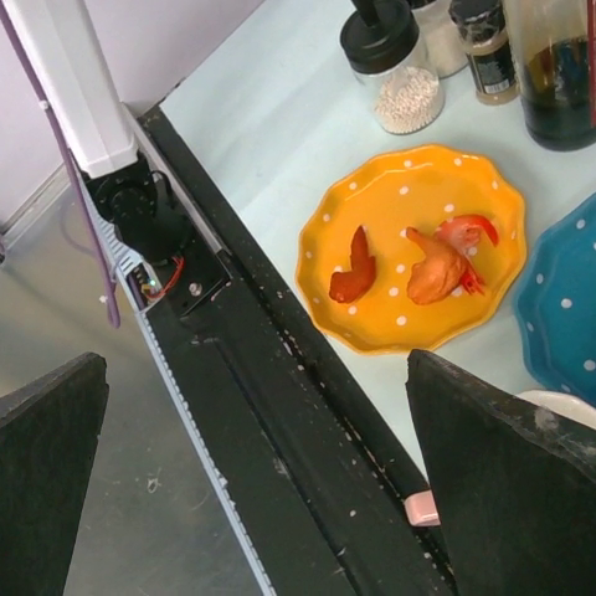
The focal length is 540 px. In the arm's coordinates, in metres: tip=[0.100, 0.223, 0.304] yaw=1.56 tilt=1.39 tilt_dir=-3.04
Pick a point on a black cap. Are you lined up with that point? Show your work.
Black cap: at (379, 44)
Spot straight below the gripper: (473, 488)
Offset right in the picture ~ 0.006 m (measured parallel to the ground, though from here the point appears left of the landing spot)
Offset up in the picture ~ 0.332 m
Picture right, in the arm's axes = (cos(yaw), sin(yaw)) = (cos(1.56), sin(1.56)) = (0.011, 1.000)
Picture up, in the arm's axes = (-sin(yaw), cos(yaw)) = (-1.000, 0.011)
Move = offset right * picture right + offset up * picture up = 0.006 * (0.011, 1.000) + 0.332 * (-1.000, 0.011) = (-0.332, 0.010) m
Goal = tip + move = (0.100, 0.223) + (-0.332, 0.010) = (-0.232, 0.233) m
Length of the move = sqrt((-0.332)**2 + 0.010**2) = 0.332 m
Lined up (within 0.02 m)? 0.332 >= 0.02, so no
